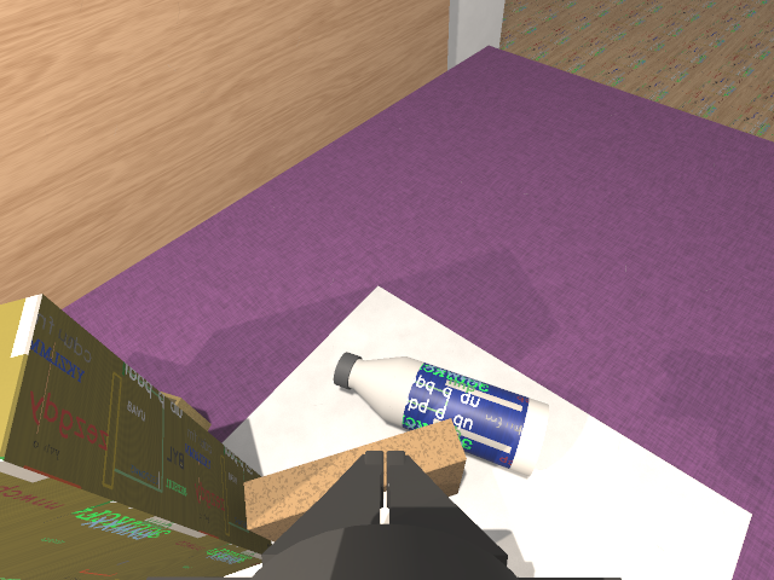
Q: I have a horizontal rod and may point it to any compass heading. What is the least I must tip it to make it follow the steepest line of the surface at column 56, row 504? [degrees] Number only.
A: 90
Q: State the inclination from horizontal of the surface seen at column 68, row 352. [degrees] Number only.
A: 90
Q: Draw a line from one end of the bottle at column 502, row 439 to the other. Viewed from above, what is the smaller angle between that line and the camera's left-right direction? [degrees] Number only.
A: 23
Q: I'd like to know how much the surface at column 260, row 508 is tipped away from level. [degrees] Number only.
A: 0
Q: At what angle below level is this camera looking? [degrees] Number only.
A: 53
